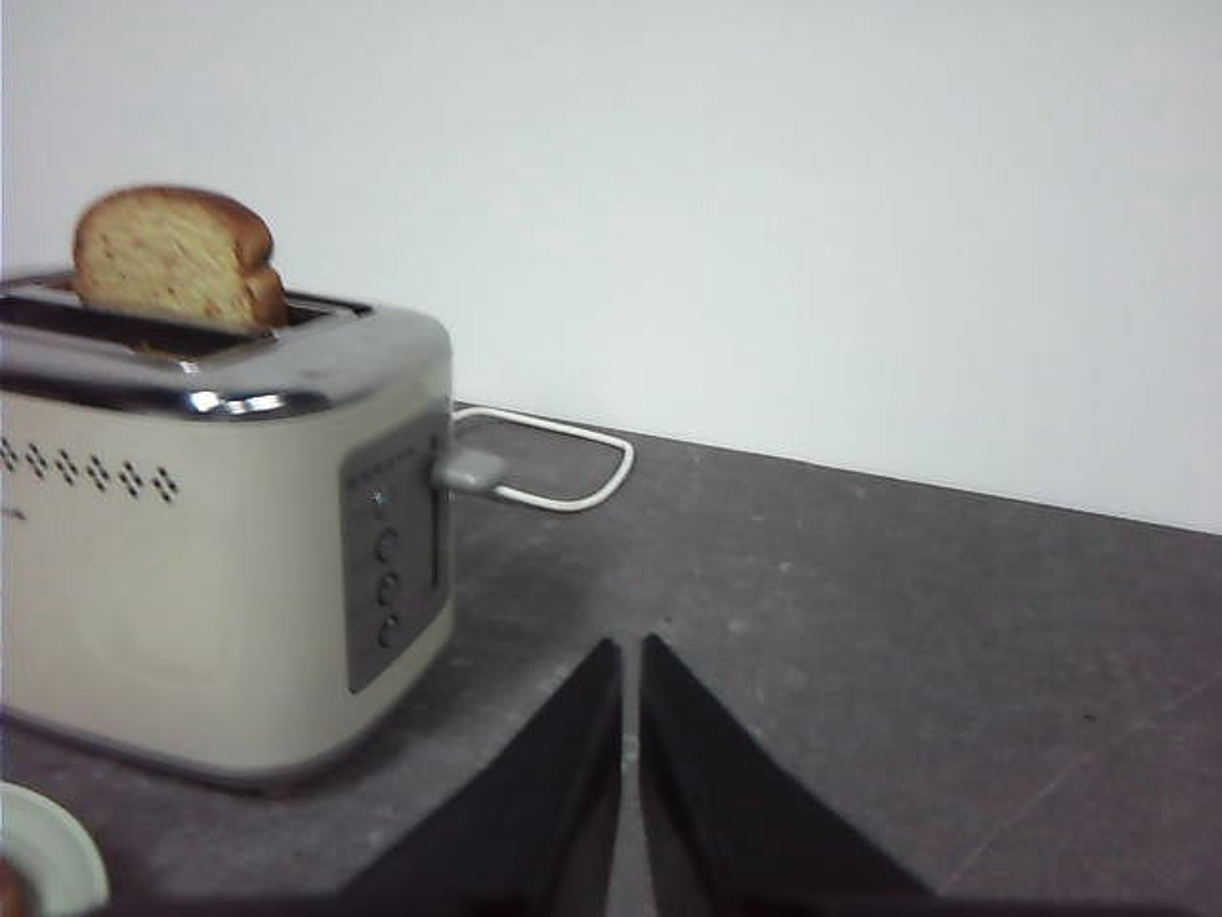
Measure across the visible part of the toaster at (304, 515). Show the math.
True size: about 20.7 cm
Opposite edges: (285, 781), (321, 299)
Size in pixels = sqrt((321 - 285)^2 + (781 - 299)^2) = 483 px
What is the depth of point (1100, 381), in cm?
67.2
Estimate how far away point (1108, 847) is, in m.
0.372
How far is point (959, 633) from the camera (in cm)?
52.2
